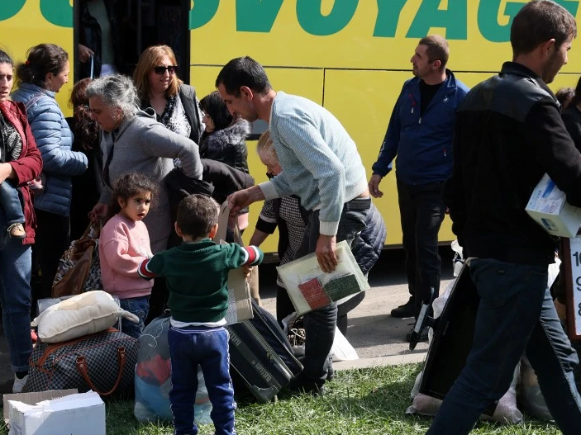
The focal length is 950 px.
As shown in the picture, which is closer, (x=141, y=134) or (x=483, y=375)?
(x=483, y=375)

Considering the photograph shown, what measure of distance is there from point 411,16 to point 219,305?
3.86m

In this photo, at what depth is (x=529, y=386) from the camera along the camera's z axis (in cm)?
462

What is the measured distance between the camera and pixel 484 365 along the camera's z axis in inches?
139

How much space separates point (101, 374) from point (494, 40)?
14.6 ft

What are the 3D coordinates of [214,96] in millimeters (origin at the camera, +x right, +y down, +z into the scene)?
(-461, -739, 5812)

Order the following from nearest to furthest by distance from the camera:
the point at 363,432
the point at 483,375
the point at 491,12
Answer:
the point at 483,375 → the point at 363,432 → the point at 491,12

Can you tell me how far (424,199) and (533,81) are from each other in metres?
3.00

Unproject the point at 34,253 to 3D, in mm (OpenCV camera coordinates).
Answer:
(-1683, 240, 6319)

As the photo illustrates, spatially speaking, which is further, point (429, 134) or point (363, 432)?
point (429, 134)

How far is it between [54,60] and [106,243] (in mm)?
1173

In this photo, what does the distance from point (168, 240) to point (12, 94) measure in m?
1.25

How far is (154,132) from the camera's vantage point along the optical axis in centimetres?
533

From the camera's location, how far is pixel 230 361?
4.80 metres

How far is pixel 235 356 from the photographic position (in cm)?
481

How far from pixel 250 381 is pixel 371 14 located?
3.47 m

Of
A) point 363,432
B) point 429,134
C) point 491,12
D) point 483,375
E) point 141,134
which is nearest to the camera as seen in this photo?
point 483,375

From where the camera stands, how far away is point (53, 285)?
18.2 feet

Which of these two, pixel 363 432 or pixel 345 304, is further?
pixel 345 304

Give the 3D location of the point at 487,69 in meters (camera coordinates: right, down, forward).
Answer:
(1.59, -1.20, 7.63)

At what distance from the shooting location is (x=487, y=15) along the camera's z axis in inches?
298

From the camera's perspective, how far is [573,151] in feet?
10.9

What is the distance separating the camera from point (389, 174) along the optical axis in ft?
25.0
